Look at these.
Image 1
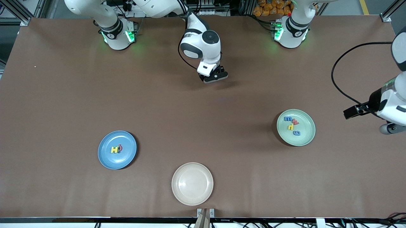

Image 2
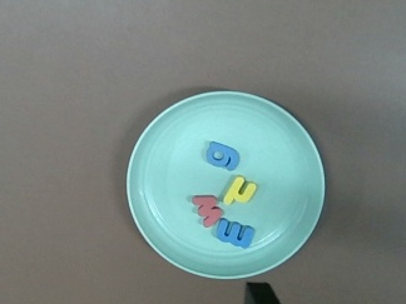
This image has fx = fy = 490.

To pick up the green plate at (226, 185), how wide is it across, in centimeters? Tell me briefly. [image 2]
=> From the image, the width of the green plate at (226, 185) is estimated at 20.1 centimetres.
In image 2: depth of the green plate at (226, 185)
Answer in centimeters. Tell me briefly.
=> The camera sees the green plate at (226, 185) at a depth of 51.7 centimetres.
